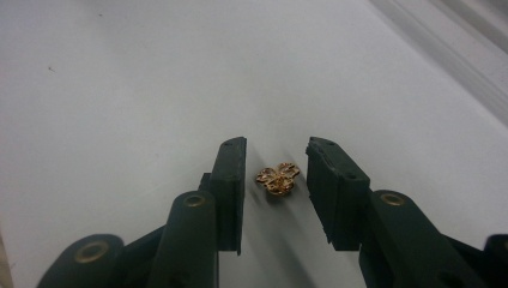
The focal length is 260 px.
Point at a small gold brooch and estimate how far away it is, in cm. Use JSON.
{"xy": [277, 179], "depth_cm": 11.2}
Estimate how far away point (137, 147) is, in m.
0.119
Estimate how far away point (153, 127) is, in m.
0.123
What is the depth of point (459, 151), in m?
0.121
